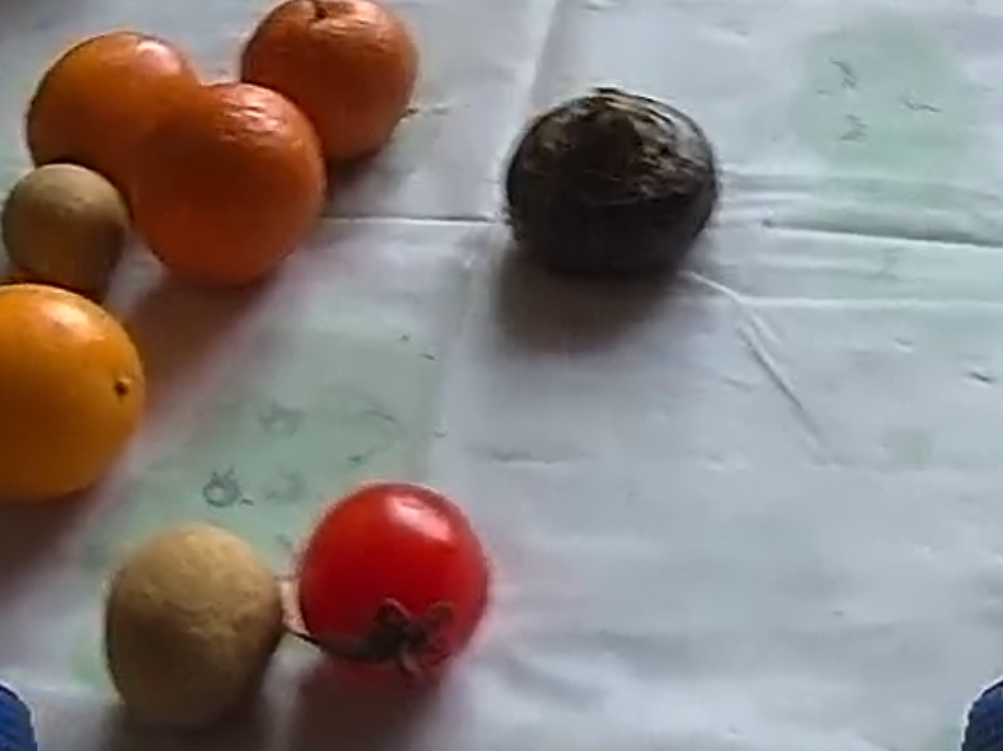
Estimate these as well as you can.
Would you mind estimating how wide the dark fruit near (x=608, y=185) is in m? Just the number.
0.039
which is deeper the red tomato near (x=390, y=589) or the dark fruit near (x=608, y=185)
dark fruit
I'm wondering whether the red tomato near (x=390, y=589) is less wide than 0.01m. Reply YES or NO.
NO
